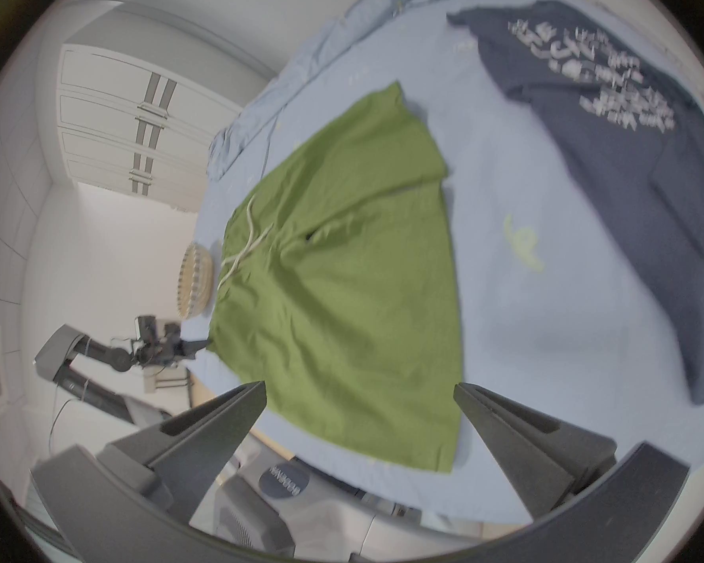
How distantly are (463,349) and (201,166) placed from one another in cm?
206.3

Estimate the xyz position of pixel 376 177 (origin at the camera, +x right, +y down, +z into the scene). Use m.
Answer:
(0.028, -0.122, 0.223)

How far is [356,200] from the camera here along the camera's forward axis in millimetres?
226

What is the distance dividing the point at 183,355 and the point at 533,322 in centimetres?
57.6

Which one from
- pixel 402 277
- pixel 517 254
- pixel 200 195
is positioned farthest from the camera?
pixel 200 195

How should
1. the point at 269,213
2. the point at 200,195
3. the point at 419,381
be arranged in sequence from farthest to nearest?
the point at 200,195, the point at 269,213, the point at 419,381

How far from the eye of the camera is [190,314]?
520mm

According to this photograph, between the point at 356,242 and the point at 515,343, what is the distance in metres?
0.18

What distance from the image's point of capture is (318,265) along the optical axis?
25.9 cm

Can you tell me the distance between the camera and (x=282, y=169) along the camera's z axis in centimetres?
34.6

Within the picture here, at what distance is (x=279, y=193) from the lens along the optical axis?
0.33 metres

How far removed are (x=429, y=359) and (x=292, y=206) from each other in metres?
0.30

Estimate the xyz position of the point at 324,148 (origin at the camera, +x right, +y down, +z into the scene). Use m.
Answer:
(-0.044, -0.213, 0.294)

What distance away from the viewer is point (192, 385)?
2.48 m

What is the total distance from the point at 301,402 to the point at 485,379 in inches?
8.24

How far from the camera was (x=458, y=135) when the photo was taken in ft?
0.56

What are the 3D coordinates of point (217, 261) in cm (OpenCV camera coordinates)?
(-42.1, -6.5, 57.4)

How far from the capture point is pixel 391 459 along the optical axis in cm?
15.1

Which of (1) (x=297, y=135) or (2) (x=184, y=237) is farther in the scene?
(2) (x=184, y=237)

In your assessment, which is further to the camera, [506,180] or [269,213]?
[269,213]

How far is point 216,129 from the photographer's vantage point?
1046mm

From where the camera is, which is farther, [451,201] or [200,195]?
[200,195]

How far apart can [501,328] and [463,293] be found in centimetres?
4.0
